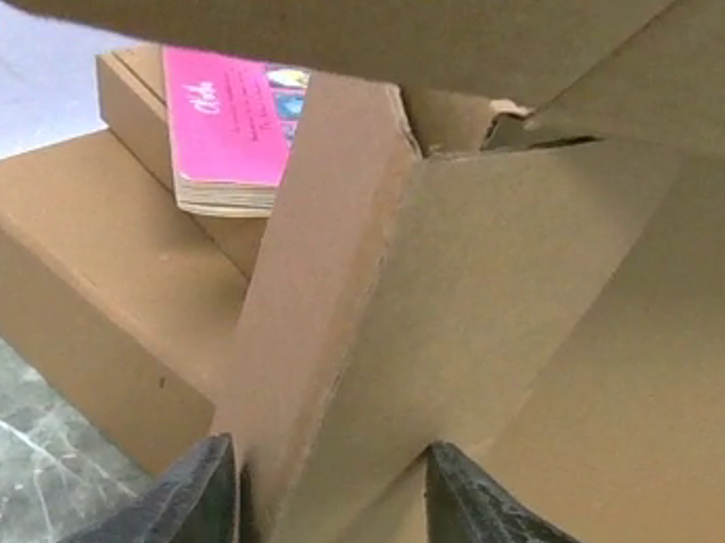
Input: In terms of distance to the camera, which is greater: point (x=443, y=351) or point (x=9, y=88)?
Output: Point (x=9, y=88), it's more distant.
Input: In terms of distance to the camera, which is greater: point (x=21, y=493) or point (x=540, y=454)?
Output: Point (x=21, y=493), it's more distant.
Input: In terms of distance to the camera, which is greater: point (x=611, y=379) or point (x=437, y=26)?
Output: Point (x=611, y=379), it's more distant.
Input: what is distance of point (x=546, y=1) to the camera
In m, please.
Output: It's roughly 0.074 metres from the lens.
